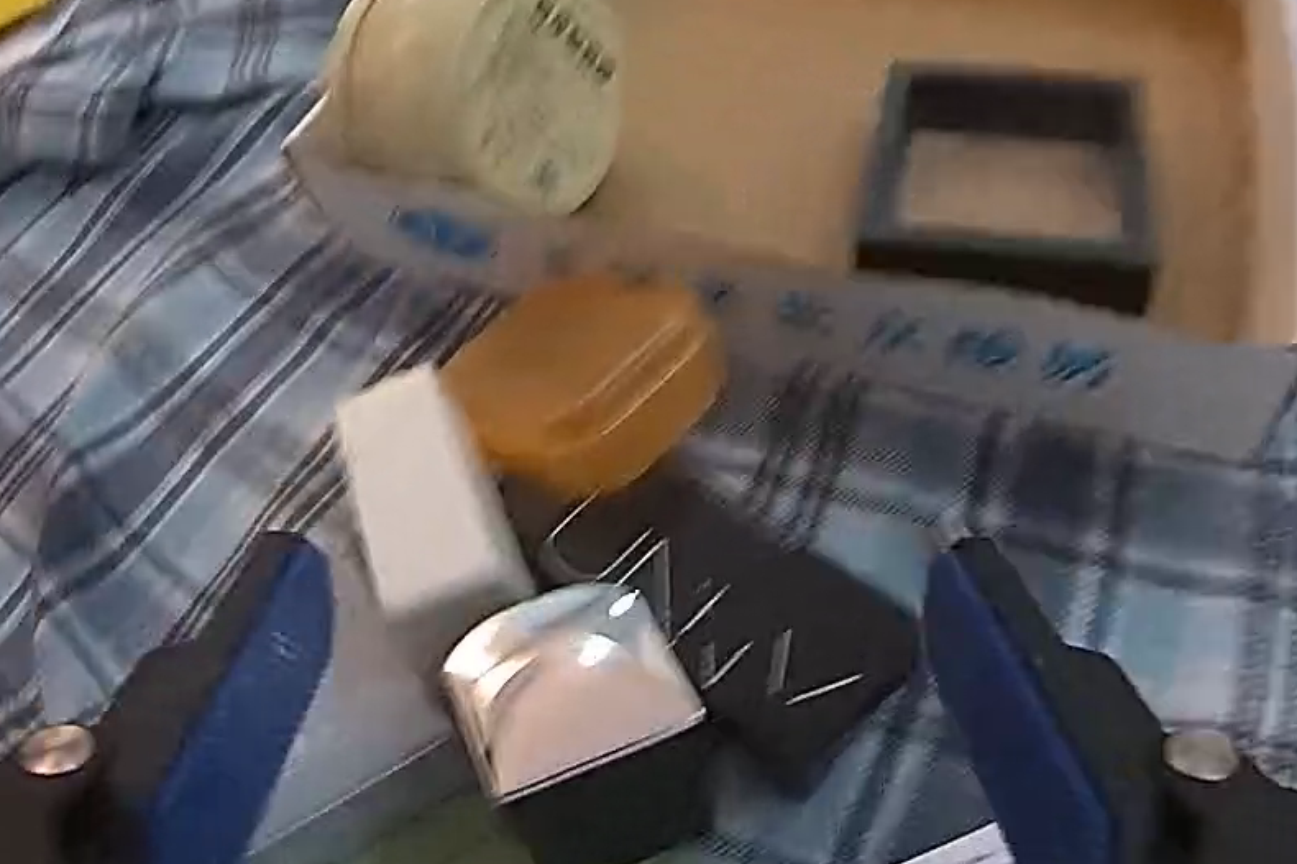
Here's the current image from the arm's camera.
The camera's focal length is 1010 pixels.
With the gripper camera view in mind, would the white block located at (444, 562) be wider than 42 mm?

No

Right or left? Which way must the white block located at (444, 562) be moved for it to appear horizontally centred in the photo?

Right

